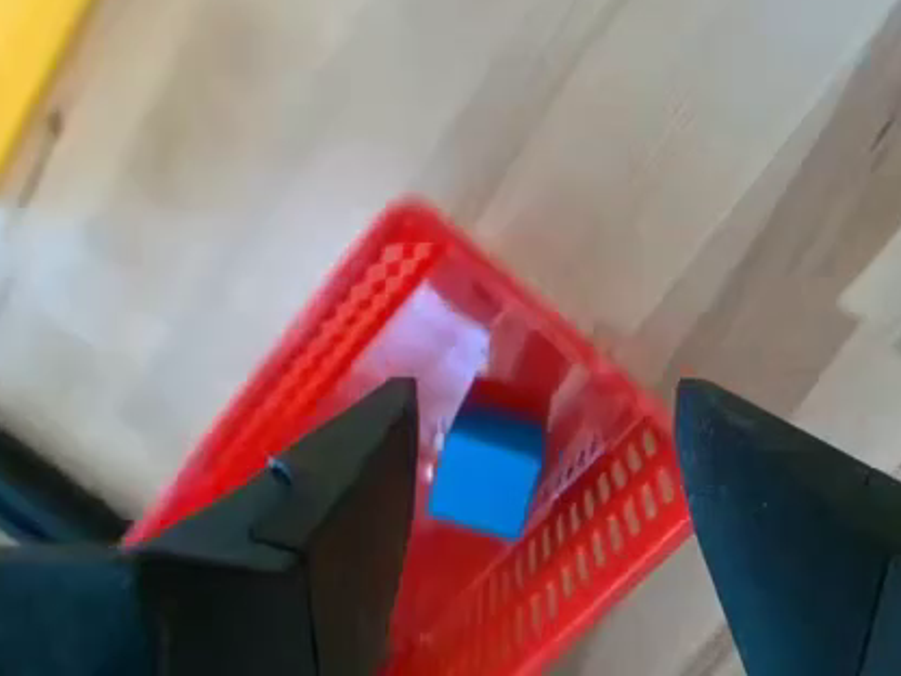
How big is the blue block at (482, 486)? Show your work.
Actual span ≈ 3.7 cm
Edges: (470, 528), (505, 414)
Apparent span = √((505 - 470)² + (528 - 414)²) = 119 px
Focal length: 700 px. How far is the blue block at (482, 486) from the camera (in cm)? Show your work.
Distance = focal length × actual span / apparent span = 700 × 3.7 / 119 = 21.8 cm
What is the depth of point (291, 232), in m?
0.25
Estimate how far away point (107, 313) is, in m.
0.26
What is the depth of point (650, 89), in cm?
22.1
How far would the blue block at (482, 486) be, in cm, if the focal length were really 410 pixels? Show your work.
Distance = focal length × actual span / apparent span = 410 × 3.7 / 119 = 12.7 cm
